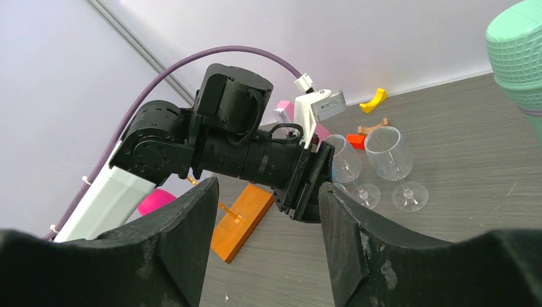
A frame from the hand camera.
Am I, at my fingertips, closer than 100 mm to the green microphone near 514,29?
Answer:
No.
